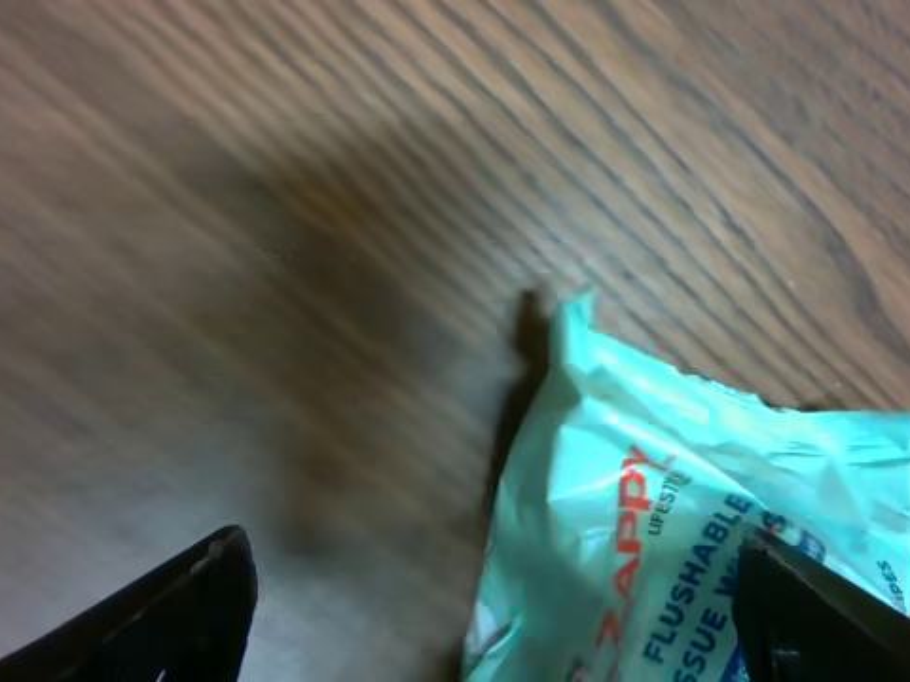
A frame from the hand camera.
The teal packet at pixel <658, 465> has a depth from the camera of 102 millimeters.
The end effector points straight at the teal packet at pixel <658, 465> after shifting 28 millimeters to the right and 10 millimeters up.
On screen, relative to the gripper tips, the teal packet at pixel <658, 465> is higher.
